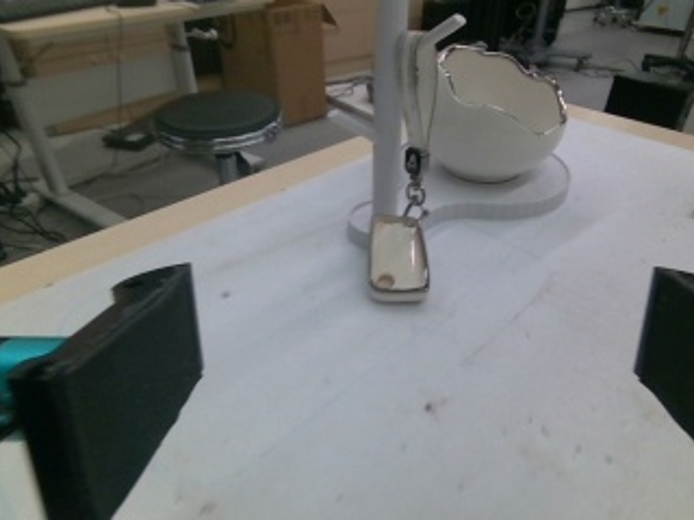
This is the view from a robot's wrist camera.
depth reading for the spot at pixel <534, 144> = 37.6 centimeters
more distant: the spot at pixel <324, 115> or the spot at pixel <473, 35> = the spot at pixel <473, 35>
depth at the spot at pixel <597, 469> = 21.5 centimeters
